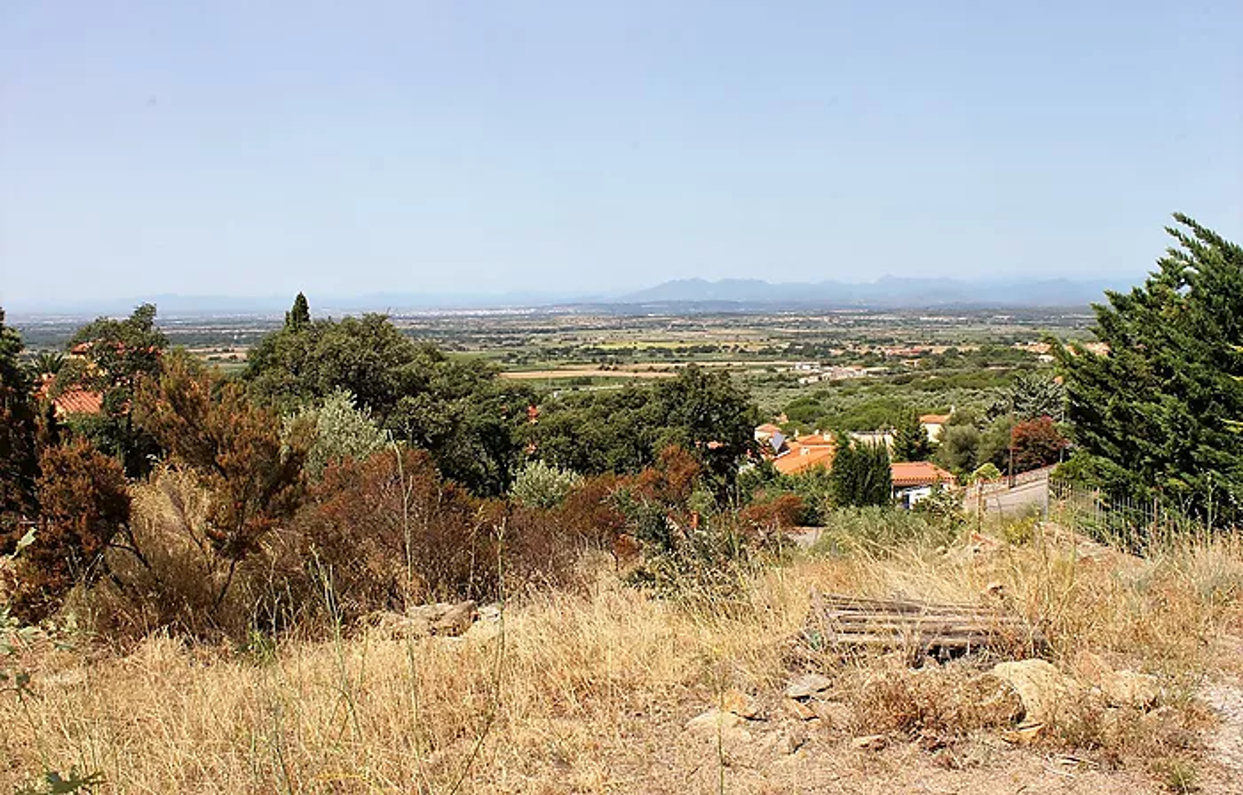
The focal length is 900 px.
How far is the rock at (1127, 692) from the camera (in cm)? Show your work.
Opposite edges: (1100, 686), (1162, 693)
Physical size: about 25.4 cm
Size in pixels = sqrt((1162 - 1100)^2 + (693 - 686)^2) = 62 px
Distance = focal length * physical size / size in pixels = 900 * 25.4 / 62 = 368.7 cm
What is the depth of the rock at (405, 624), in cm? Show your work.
Opposite edges: (373, 625), (430, 628)
Physical size: about 36.2 cm
Size in pixels = sqrt((430 - 373)^2 + (628 - 625)^2) = 57 px
Distance = focal length * physical size / size in pixels = 900 * 36.2 / 57 = 571.6 cm
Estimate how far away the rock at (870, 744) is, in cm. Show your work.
Opposite edges: (852, 743), (888, 743)
Physical size: about 13.7 cm
Size in pixels = 888 - 852 = 36 px
Distance = focal length * physical size / size in pixels = 900 * 13.7 / 36 = 342.5 cm
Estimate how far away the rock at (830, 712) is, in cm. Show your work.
Opposite edges: (811, 709), (851, 713)
Physical size: about 16.3 cm
Size in pixels = sqrt((851 - 811)^2 + (713 - 709)^2) = 40 px
Distance = focal length * physical size / size in pixels = 900 * 16.3 / 40 = 366.8 cm
